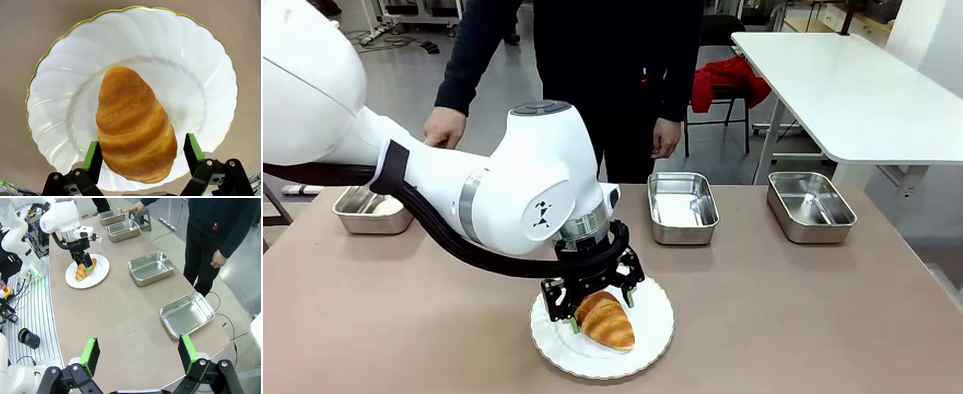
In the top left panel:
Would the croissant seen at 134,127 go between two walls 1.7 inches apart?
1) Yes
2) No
2
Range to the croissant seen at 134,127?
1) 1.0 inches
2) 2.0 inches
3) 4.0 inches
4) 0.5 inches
3
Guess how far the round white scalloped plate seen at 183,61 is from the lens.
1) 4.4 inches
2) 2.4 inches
1
